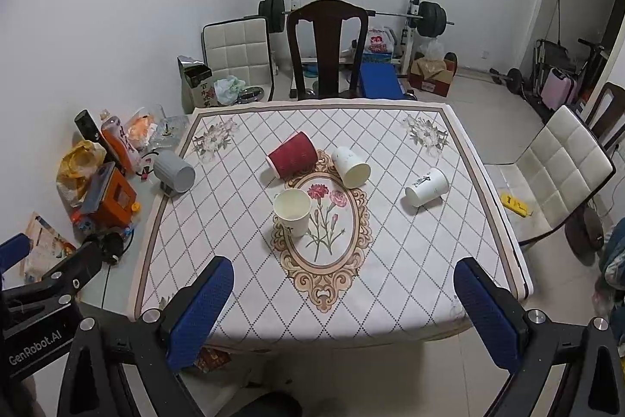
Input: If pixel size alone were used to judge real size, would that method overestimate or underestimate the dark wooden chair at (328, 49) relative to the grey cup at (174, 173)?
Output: underestimate
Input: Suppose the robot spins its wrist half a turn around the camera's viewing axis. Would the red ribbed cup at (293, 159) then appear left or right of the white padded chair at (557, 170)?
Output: right
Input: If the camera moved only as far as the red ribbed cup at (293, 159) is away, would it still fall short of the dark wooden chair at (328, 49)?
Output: yes
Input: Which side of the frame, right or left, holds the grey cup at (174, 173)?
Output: left
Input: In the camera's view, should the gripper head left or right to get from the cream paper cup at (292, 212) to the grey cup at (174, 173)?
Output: left
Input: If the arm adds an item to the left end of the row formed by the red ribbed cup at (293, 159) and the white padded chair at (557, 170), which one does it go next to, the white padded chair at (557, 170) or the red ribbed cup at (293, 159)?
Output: the red ribbed cup
